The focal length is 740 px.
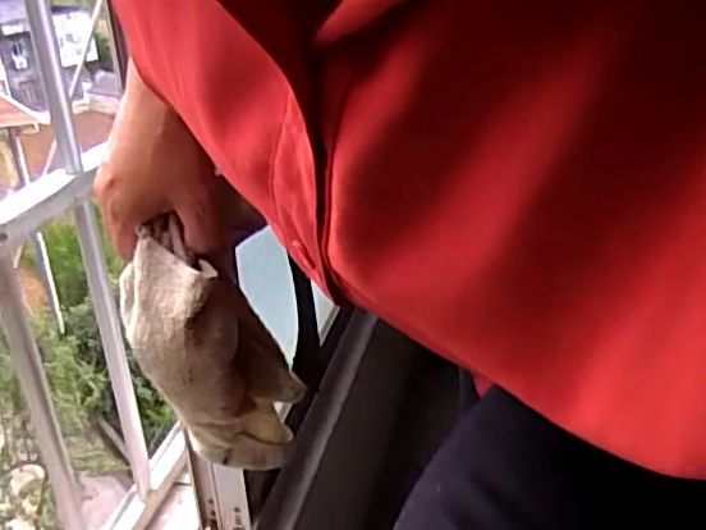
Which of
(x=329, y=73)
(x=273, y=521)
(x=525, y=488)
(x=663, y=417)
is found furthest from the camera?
(x=273, y=521)

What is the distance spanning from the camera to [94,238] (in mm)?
678

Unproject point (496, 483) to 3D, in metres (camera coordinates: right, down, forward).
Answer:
(0.063, 0.095, 0.323)

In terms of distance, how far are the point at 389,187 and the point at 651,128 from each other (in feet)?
0.235

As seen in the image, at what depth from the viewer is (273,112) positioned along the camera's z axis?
9.13 inches

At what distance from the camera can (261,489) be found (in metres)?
0.747

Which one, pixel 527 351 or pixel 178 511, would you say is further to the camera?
pixel 178 511

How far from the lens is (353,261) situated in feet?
0.739

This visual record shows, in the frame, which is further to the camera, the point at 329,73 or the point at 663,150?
the point at 329,73

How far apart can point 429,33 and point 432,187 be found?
0.131 ft

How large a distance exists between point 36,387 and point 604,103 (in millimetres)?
574

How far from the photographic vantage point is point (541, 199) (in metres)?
0.175

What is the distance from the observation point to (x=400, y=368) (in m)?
1.478

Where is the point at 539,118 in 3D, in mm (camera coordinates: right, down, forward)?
(41, -32, 164)

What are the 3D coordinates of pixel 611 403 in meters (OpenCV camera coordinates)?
(0.066, 0.036, 0.190)

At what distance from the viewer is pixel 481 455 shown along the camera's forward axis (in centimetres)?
34.2

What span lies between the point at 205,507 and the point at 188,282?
37.7cm

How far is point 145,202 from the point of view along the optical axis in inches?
17.82

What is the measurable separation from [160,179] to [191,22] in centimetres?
20.9

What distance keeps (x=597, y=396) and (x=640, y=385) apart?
0.056 feet

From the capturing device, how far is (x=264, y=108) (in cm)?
23.5

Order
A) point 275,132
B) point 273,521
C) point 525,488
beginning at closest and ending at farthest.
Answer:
1. point 275,132
2. point 525,488
3. point 273,521

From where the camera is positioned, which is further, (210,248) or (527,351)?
(210,248)
